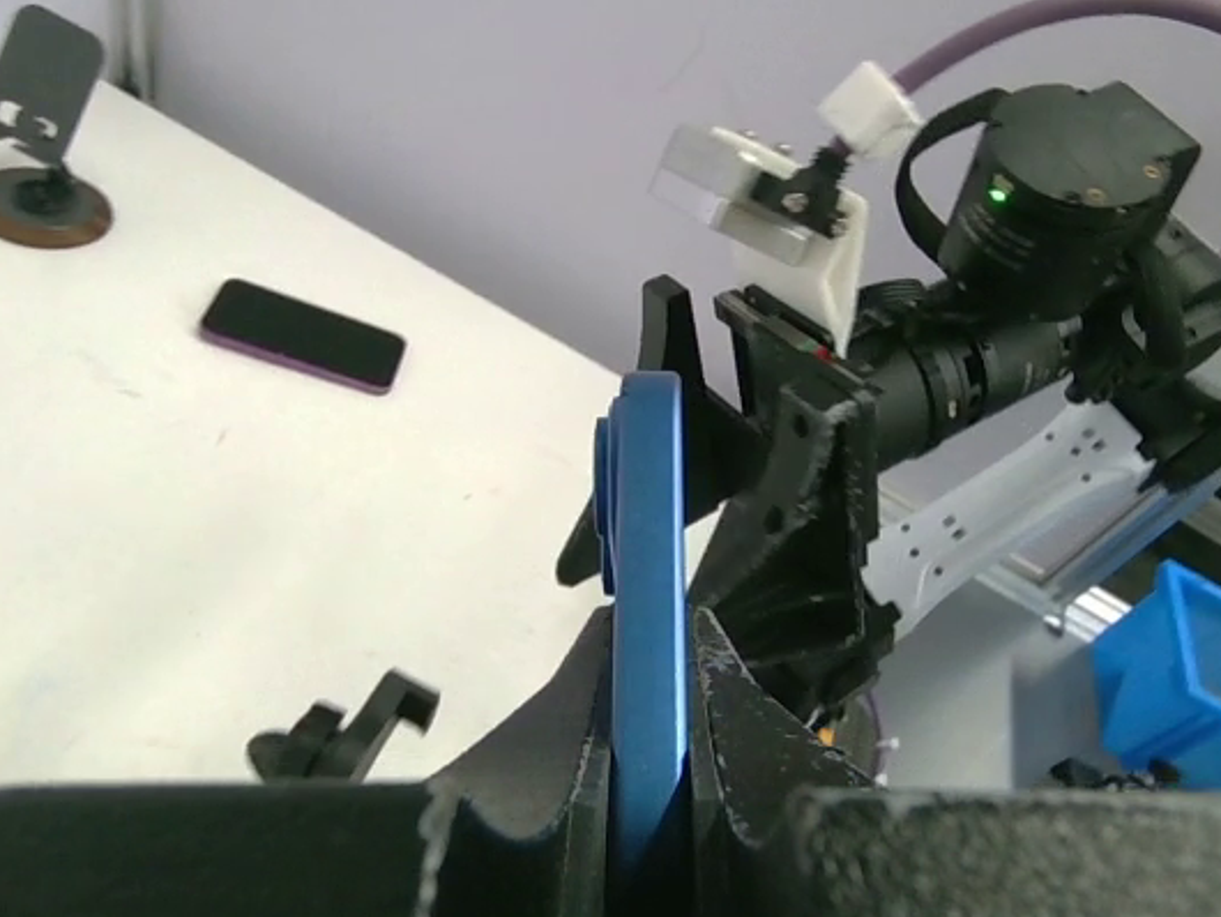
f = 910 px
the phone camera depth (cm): 69.3
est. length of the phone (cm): 14.4
